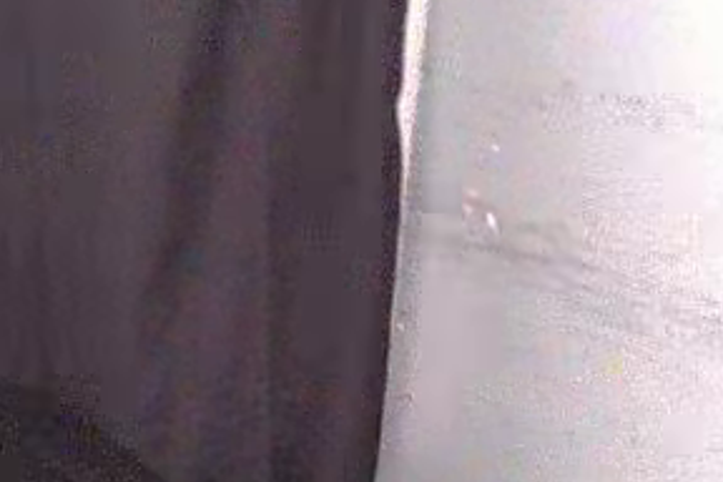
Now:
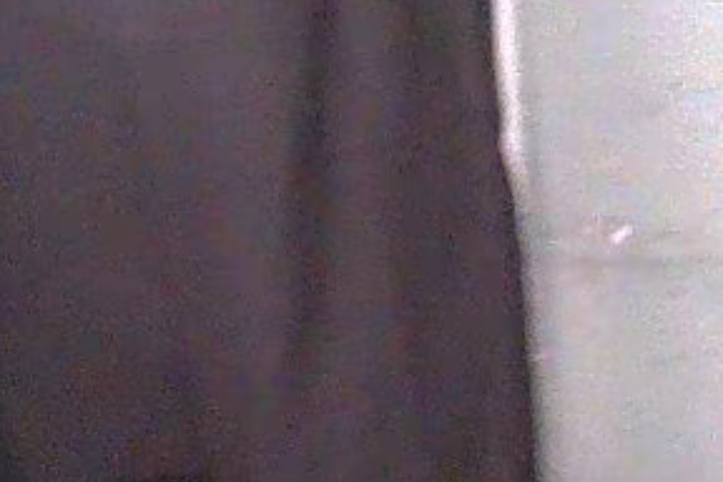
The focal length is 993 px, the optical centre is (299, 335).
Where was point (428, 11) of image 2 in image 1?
out of view
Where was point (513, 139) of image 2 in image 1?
[404, 107]
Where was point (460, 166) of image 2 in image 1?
[350, 125]
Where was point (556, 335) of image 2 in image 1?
[414, 307]
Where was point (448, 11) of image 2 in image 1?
out of view
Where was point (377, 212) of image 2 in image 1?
[261, 154]
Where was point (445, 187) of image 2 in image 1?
[332, 142]
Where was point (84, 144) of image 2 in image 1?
out of view
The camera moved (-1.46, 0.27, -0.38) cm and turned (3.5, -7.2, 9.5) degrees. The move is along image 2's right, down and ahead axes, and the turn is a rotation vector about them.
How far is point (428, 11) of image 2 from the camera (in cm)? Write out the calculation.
Match in image 1: out of view, so can't triangulate
Depth ≈ 83.9 cm
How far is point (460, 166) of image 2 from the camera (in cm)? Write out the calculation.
Match in image 1: (350, 125)
Lens distortion: small
Corrected for the turn = (350, 125) rotated by (-3.5, 7.2, -9.5) degrees = (444, 169)
Disparity in x = 444 − 460 = -16 px
Pixels from centre = 444 − 299 = 145 px
Depth = (focal length × move right − pixels from centre × move ahead) ÷ disparity = (993 × (-1.46) − 145 × (-0.38)) ÷ (-16) = (-1449.78 − (-55.1)) ÷ (-16) = -1394.68 ÷ (-16) = 87.2 cm
